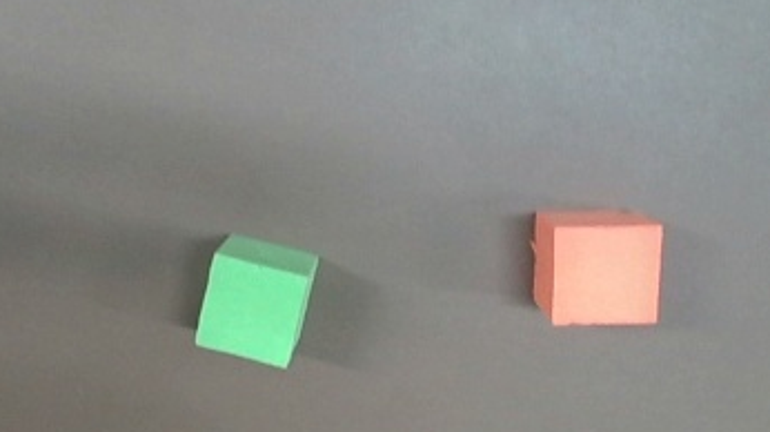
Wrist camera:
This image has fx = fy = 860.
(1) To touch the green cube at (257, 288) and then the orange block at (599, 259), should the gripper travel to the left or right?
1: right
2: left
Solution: 1
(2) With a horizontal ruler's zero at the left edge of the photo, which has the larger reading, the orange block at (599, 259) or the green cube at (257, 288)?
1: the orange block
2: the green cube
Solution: 1
